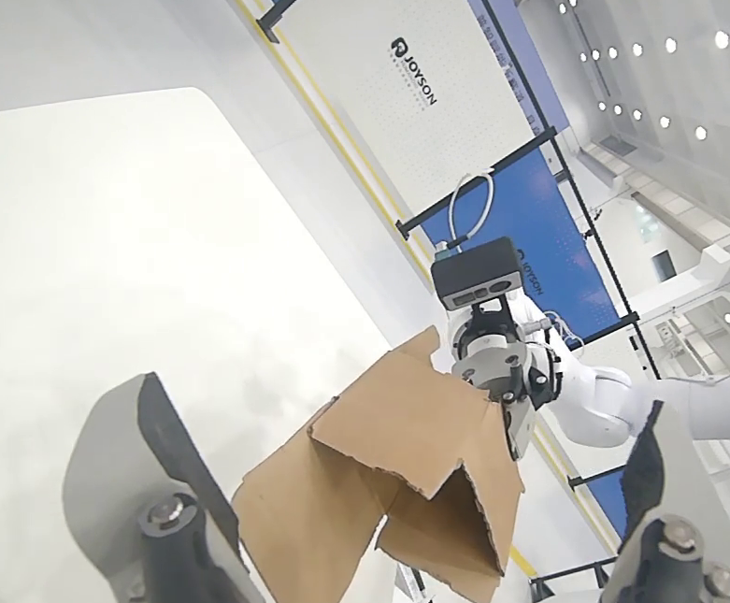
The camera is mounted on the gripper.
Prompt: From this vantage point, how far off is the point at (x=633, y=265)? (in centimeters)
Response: The point at (x=633, y=265) sits about 566.8 centimeters away.

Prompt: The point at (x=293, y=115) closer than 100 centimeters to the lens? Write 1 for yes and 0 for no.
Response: 0

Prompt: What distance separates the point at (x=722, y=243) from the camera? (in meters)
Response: Looks like 5.228 meters.

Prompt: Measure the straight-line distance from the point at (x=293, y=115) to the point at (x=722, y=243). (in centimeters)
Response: Somewhere around 549.1 centimeters.

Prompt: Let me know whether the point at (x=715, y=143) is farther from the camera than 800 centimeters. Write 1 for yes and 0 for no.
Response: 0

